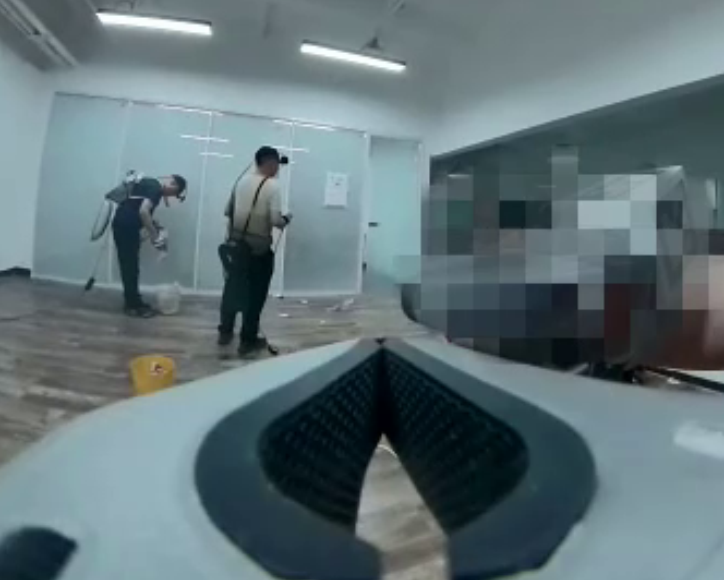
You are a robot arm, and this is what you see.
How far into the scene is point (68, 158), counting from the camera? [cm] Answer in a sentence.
Point (68, 158) sits 310.9 cm from the camera.
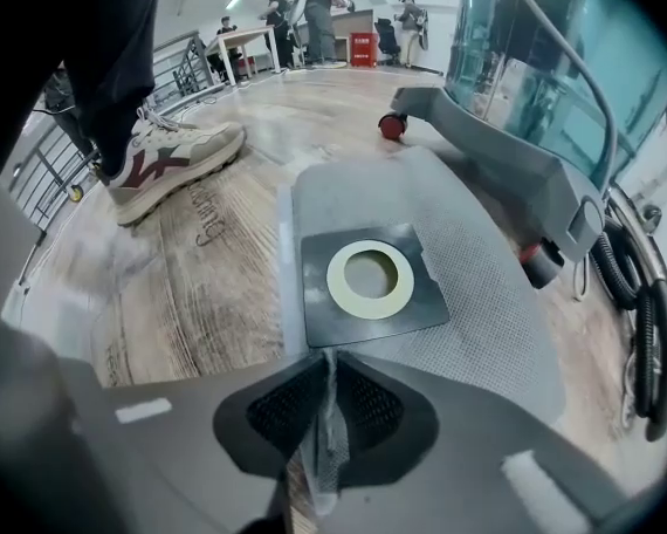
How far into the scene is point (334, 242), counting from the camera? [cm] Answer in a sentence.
Point (334, 242) sits 14.4 cm from the camera.
